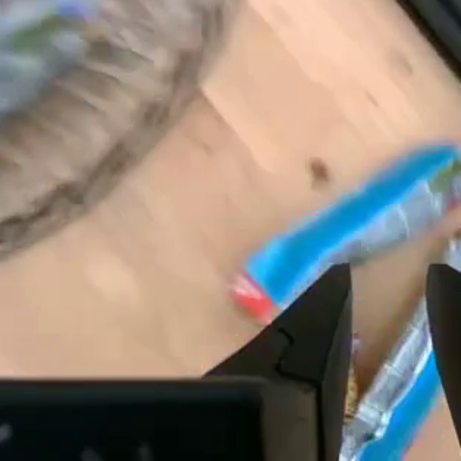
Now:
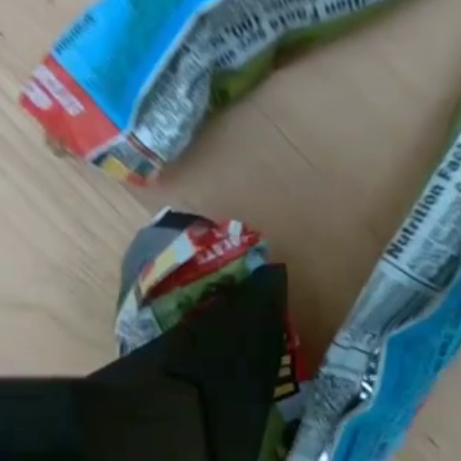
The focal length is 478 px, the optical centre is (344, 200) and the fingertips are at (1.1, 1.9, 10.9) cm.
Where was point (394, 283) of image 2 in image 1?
[391, 375]
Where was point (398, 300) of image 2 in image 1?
[394, 383]
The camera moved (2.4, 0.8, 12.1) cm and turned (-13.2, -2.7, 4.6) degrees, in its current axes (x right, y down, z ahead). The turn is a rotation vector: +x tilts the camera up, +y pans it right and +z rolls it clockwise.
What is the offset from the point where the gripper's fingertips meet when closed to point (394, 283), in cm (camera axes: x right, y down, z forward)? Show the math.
Match in image 1: (391, 375)
Lens distortion: small
Without the rotation = (391, 375) rotated by (13.2, 2.7, -4.6) degrees = (420, 254)
Parallax in y = 254 − 283 = -29 px
Pixels from centre = 254 − 200 = 54 px
Depth = (focal length × move down − pixels from centre × move ahead) ÷ parallax = (478 × 0.8 − 54 × 12.1) ÷ (-29) = (382.4 − 653.4) ÷ (-29) = -271 ÷ (-29) = 9.3 cm
Right of the camera = (x − centre x) × depth ÷ focal length = (394 − 344) × 9.3 ÷ 478 = 1.0 cm
Down from the camera = (y − centre y) × depth ÷ focal length = (283 − 200) × 9.3 ÷ 478 = 1.6 cm
From the fingertips = (right, down, depth) − fingertips = (1.0, 1.6, 9.3) − (1.1, 1.9, 10.9) = (-0.1, -0.3, -1.6) cm
Would the fingertips close on that exact spot? yes
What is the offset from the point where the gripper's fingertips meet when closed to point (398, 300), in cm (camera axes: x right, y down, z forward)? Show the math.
Match in image 1: (394, 383)
Lens distortion: small
Without the rotation = (394, 383) rotated by (13.2, 2.7, -4.6) degrees = (423, 261)
Parallax in y = 261 − 300 = -39 px
Pixels from centre = 261 − 200 = 61 px
Depth = (focal length × move down − pixels from centre × move ahead) ÷ parallax = (478 × 0.8 − 61 × 12.1) ÷ (-39) = (382.4 − 738.1) ÷ (-39) = -355.7 ÷ (-39) = 9.1 cm
Right of the camera = (x − centre x) × depth ÷ focal length = (398 − 344) × 9.1 ÷ 478 = 1.0 cm
Down from the camera = (y − centre y) × depth ÷ focal length = (300 − 200) × 9.1 ÷ 478 = 1.9 cm
From the fingertips = (right, down, depth) − fingertips = (1.0, 1.9, 9.1) − (1.1, 1.9, 10.9) = (-0.1, 0.0, -1.8) cm
Would the fingertips close on that exact spot? yes
